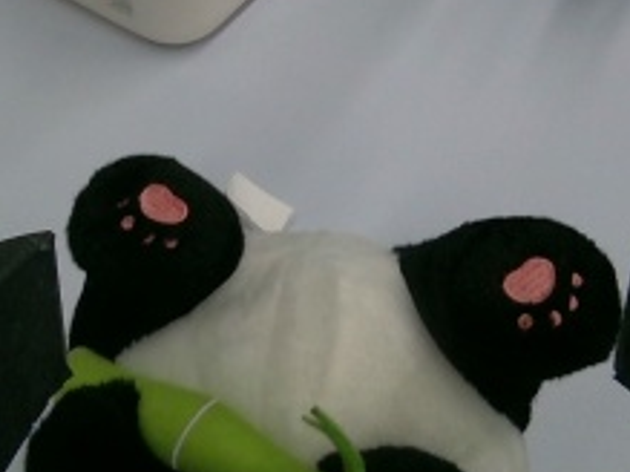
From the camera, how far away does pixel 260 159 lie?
31.9 cm

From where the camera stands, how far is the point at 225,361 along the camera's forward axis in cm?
17.0

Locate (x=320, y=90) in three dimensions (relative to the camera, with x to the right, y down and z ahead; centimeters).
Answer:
(0.3, -8.0, 33.9)

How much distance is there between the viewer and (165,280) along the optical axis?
0.543ft

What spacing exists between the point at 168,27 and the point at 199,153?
0.073 meters

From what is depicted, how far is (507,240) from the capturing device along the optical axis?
0.554ft

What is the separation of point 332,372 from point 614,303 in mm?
74

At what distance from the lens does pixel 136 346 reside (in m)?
0.177

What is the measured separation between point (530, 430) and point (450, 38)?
0.705 ft

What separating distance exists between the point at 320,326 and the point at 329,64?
213 millimetres

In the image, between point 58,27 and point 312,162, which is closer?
point 312,162

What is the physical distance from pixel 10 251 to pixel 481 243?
0.407 ft

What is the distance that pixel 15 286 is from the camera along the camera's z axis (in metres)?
0.079

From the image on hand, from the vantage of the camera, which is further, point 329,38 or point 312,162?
point 329,38

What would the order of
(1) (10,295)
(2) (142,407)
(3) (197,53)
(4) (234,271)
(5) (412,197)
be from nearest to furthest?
(1) (10,295), (2) (142,407), (4) (234,271), (5) (412,197), (3) (197,53)

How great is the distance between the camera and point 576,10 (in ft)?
1.204

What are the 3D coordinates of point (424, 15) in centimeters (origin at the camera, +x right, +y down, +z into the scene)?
(6.4, -12.9, 36.5)

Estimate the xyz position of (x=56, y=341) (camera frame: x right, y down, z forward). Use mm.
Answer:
(-39, 16, 91)

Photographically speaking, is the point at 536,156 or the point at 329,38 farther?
the point at 329,38

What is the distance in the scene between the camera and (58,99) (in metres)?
0.335

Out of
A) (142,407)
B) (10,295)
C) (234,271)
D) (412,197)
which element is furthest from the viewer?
(412,197)

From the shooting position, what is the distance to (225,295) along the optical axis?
0.182 metres

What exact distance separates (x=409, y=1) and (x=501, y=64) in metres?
0.069
